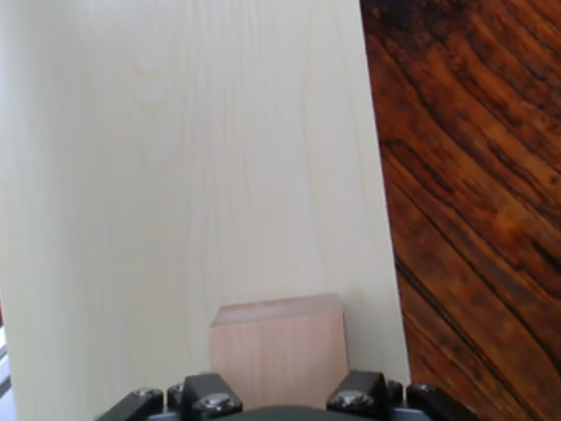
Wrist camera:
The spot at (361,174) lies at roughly 0.293 metres from the camera.
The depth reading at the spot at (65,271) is 0.294 metres.
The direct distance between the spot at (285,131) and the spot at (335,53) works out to 0.040 metres.
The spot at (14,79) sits 0.294 metres from the camera.
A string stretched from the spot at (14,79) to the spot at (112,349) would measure 0.121 metres.
